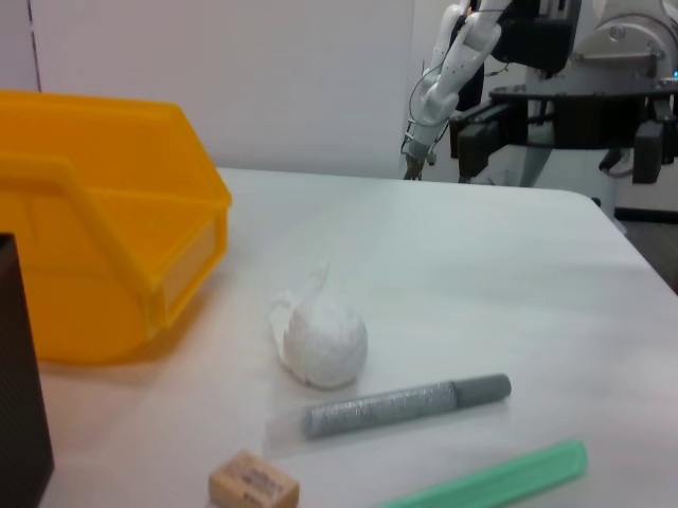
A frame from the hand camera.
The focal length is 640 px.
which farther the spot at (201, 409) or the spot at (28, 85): spot at (28, 85)
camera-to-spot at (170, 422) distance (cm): 32.4
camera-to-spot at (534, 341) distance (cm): 41.2
